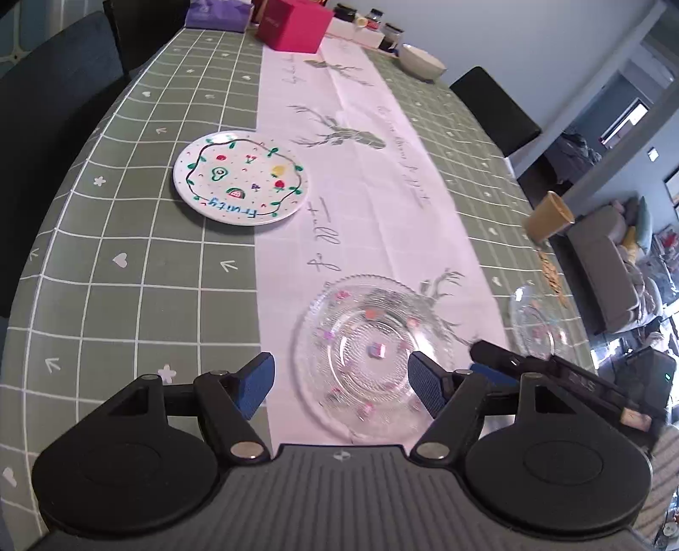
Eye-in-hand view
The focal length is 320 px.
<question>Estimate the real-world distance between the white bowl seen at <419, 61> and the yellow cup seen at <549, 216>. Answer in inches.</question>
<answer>22.1 in</answer>
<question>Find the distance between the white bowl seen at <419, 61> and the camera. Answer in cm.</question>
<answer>69.4 cm</answer>
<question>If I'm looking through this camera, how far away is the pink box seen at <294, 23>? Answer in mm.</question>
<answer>485 mm</answer>
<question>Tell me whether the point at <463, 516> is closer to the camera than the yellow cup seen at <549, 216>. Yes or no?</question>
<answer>yes</answer>
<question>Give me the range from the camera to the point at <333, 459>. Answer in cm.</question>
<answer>5.8 cm</answer>
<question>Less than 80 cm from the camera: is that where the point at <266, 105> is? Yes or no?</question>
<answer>yes</answer>
